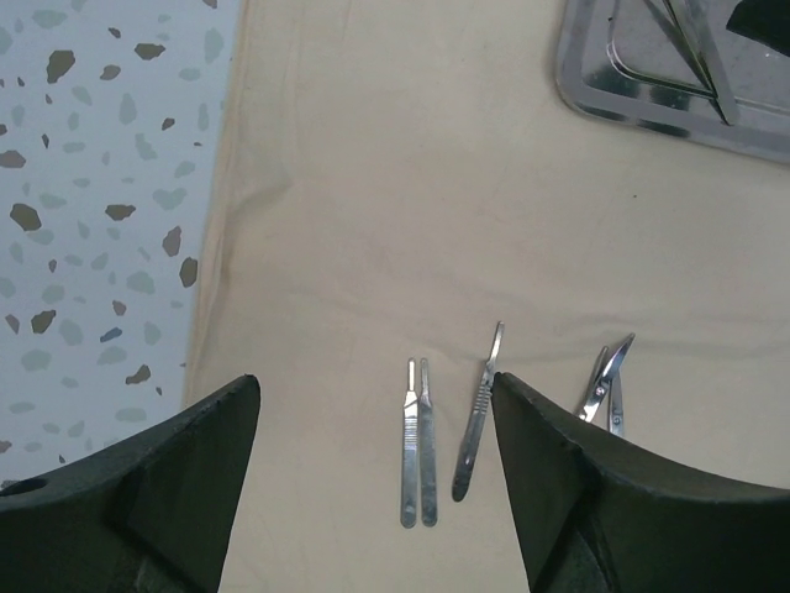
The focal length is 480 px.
Estimate how far the slim silver instrument located at (x=470, y=444) sits to the left or right of the gripper tips. Report lengths in inches.
Right 2.3 inches.

Estimate how far the cloth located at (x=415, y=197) sits to the left or right of the gripper tips. Report lengths in inches.
Right 0.7 inches.

Estimate how far the scissors located at (x=605, y=379) sits to the left or right of the gripper tips. Report lengths in inches.
Right 6.1 inches.

Determine the axial distance between the fingertips and the cloth. Report lengths in inches.
Around 7.5 inches.

What's the approach distance from the fingertips to the scissors located at (x=605, y=379) in inches?
Around 4.2 inches.

